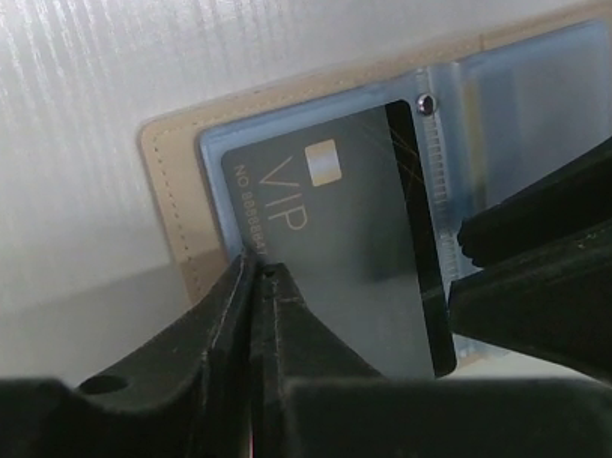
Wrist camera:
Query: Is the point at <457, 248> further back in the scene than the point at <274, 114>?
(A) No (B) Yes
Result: B
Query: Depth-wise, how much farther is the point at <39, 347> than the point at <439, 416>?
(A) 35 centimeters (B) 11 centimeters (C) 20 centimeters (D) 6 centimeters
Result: B
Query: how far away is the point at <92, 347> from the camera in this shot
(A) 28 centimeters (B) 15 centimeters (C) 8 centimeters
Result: B
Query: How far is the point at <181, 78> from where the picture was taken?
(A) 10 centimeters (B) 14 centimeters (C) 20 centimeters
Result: B
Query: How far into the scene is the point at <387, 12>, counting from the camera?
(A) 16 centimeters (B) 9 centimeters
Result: A
